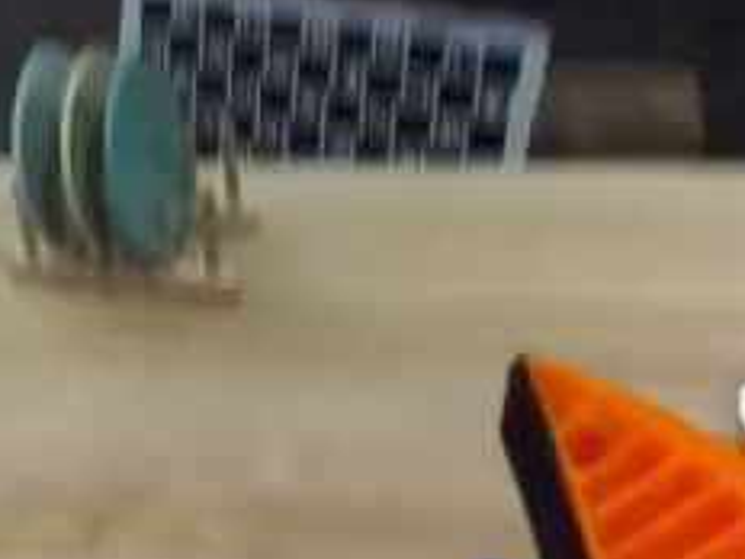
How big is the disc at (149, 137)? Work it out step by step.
Actual span ≈ 10.5 cm
Edge pixels: (149, 65), (149, 265)
Span in the image = 265 − 65 = 200 px
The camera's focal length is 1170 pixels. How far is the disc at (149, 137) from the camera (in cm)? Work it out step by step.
Depth = focal length × actual span ÷ span in the image = 1170 × 10.5 ÷ 200 = 61.4 cm
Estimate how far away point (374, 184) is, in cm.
72.6
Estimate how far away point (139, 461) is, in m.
0.555
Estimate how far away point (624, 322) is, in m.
0.622
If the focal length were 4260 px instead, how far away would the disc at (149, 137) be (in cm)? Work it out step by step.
Depth = focal length × actual span ÷ span in the image = 4260 × 10.5 ÷ 200 = 223.7 cm
